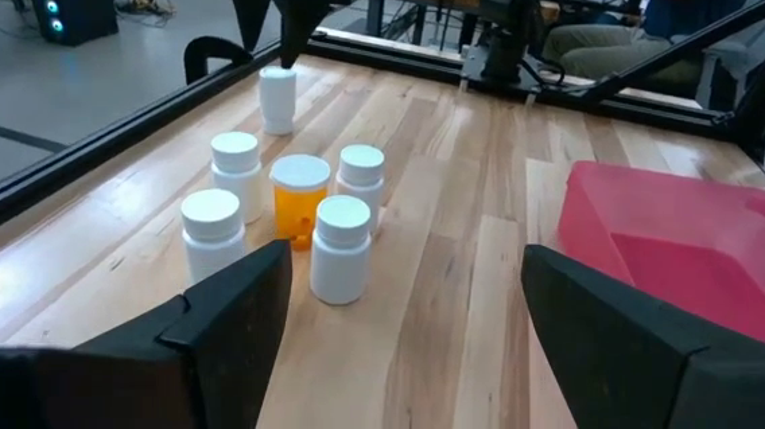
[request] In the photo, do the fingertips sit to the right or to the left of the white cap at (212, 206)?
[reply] right
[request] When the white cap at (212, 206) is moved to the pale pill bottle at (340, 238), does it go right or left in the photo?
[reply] right
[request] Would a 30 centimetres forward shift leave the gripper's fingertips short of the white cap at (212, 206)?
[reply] no
